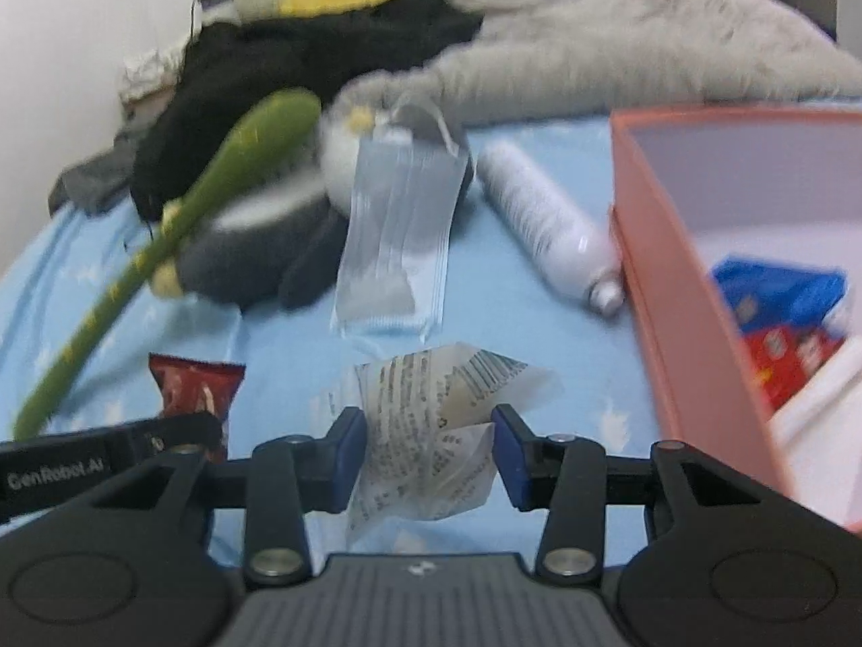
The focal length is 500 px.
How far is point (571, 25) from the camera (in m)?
0.757
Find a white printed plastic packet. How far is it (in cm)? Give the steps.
Pixel: (425, 403)
Edges: (390, 359), (450, 515)
Apparent size = √((450 - 390)² + (515 - 359)²) = 167 px
Real size ≈ 5.1 cm
Distance from the camera = focal length × real size / apparent size = 500 × 5.1 / 167 = 15.3 cm
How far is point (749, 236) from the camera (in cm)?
37.7
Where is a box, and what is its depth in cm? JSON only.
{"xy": [848, 189], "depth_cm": 33.7}
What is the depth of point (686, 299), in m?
0.213
